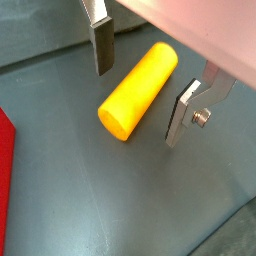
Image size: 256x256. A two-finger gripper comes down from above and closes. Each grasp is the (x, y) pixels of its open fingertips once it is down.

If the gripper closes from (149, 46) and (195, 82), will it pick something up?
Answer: No

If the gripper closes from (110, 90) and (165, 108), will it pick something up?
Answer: Yes

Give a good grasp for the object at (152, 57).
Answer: [[122, 77], [165, 106]]

